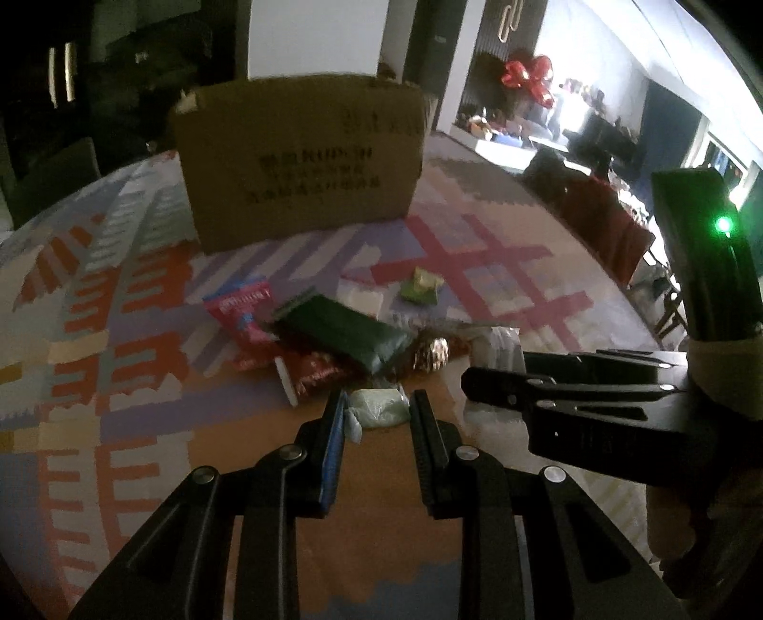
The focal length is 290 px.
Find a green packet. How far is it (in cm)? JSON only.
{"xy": [335, 328], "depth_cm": 19.2}
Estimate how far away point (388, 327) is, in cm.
20.6
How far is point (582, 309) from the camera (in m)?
0.29
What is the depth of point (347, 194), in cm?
27.0
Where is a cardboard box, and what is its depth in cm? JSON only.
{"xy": [279, 156], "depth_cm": 20.6}
